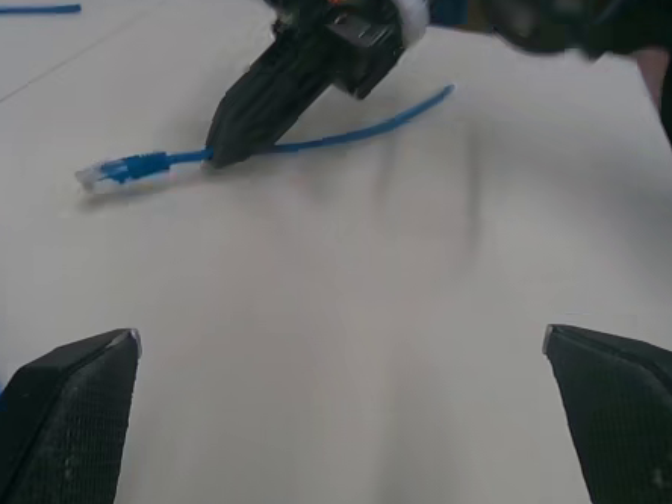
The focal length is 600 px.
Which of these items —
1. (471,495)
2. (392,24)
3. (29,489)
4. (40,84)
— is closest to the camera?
(29,489)

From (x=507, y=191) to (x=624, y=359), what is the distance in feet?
0.83

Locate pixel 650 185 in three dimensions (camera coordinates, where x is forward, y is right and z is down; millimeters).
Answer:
(366, 185, -39)

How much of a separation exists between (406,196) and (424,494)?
16.8 centimetres

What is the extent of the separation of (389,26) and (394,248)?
9.4 centimetres

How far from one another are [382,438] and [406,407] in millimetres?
16

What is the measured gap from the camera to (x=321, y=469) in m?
0.18

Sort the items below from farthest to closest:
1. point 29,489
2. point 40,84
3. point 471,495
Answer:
1. point 40,84
2. point 471,495
3. point 29,489

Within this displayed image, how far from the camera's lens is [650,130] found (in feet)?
1.60

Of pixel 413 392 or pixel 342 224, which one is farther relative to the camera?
pixel 342 224

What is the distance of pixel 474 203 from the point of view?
0.31 m

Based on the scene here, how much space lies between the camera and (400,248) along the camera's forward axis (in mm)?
273

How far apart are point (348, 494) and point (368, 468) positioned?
0.01 meters

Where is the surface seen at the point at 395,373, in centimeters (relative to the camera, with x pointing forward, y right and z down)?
(21.2, 2.1, 4.3)

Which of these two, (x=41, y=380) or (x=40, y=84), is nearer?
(x=41, y=380)

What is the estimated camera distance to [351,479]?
0.577ft

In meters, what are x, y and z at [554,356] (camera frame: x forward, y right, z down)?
(0.101, 0.036, 0.017)

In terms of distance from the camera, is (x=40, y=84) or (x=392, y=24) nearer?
(x=392, y=24)

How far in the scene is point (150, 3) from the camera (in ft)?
1.71

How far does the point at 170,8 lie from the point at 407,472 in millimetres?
470

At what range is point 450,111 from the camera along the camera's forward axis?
39.9 cm

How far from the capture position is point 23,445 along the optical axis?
2.39 inches

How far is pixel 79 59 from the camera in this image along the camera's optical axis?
1.332 feet
